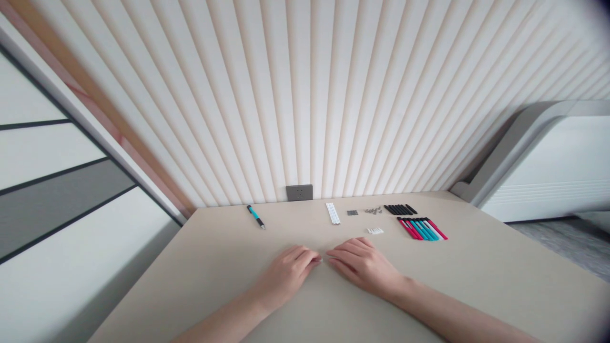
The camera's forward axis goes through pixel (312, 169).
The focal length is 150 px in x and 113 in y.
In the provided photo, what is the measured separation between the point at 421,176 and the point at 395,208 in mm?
187

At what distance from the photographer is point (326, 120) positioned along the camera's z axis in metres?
0.919

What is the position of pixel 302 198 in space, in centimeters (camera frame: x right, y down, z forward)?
(-3.6, 13.6, 52.8)

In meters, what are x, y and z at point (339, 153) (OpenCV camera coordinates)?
(0.193, -0.150, 1.082)

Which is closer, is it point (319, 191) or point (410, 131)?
point (410, 131)

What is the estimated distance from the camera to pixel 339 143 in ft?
3.377

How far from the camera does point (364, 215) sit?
18.42 inches

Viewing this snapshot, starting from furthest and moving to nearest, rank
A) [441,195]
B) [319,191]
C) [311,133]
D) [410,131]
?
[319,191], [311,133], [441,195], [410,131]

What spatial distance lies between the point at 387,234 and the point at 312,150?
2.633ft

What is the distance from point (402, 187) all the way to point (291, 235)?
456mm

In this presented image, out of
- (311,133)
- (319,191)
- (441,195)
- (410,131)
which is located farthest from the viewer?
(319,191)

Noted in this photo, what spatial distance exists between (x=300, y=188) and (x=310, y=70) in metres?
0.773

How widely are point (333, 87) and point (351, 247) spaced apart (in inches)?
36.34

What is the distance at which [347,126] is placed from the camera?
943 mm

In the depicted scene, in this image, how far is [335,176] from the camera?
1.238 metres

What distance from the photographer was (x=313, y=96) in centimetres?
82.8

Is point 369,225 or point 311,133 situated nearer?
point 369,225

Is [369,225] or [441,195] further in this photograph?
[441,195]

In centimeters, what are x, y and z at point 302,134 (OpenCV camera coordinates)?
(-6.8, -29.3, 98.2)

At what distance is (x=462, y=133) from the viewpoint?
17.22 inches

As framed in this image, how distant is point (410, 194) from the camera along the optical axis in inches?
22.99

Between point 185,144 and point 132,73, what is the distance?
487mm

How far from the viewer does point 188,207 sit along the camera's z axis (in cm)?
53.0
